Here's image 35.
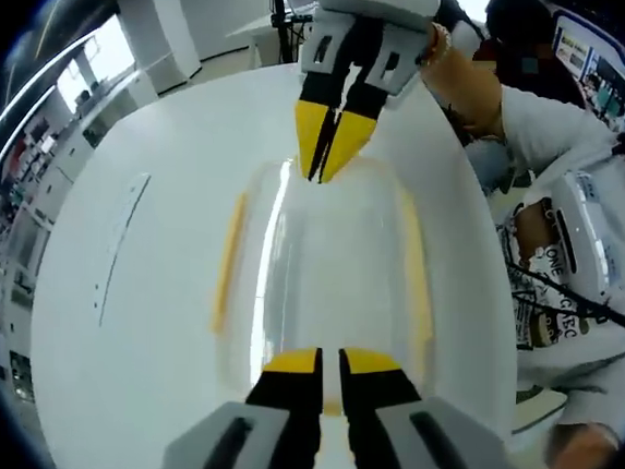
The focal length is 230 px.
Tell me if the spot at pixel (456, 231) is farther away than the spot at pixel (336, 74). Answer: yes
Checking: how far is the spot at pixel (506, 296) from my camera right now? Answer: 17.9 cm
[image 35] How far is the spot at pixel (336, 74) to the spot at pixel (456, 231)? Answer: 20.7 cm
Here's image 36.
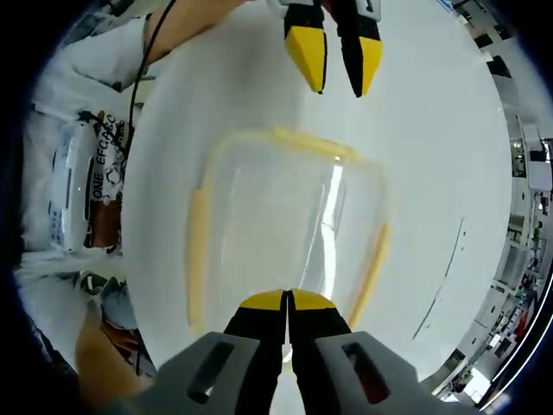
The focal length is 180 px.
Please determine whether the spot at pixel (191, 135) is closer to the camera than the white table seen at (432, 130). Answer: yes
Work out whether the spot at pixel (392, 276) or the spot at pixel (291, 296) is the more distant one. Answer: the spot at pixel (392, 276)
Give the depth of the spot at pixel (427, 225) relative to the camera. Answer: 21.9 cm
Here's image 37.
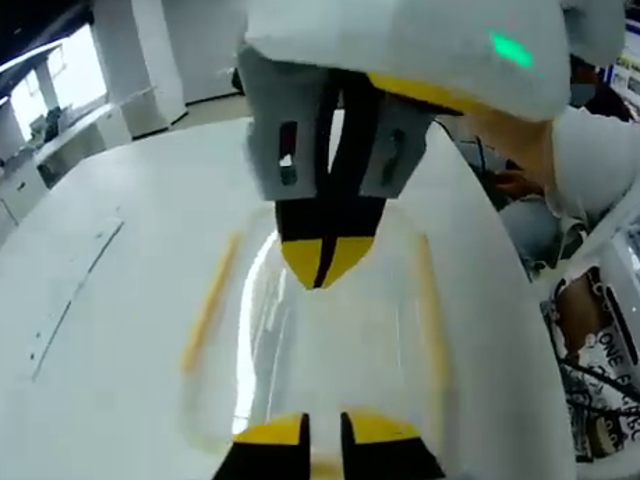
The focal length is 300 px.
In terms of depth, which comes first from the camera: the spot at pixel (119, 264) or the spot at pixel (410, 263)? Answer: the spot at pixel (410, 263)
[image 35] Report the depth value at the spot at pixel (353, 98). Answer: 11.8 cm
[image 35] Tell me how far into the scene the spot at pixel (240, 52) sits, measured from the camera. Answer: 324.2 cm
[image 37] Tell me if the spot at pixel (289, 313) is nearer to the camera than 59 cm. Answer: yes
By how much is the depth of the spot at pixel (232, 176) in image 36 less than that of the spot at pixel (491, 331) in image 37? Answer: 3.6 cm
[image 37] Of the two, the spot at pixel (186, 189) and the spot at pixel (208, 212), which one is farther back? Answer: the spot at pixel (186, 189)
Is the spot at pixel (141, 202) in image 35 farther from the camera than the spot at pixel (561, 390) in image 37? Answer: yes
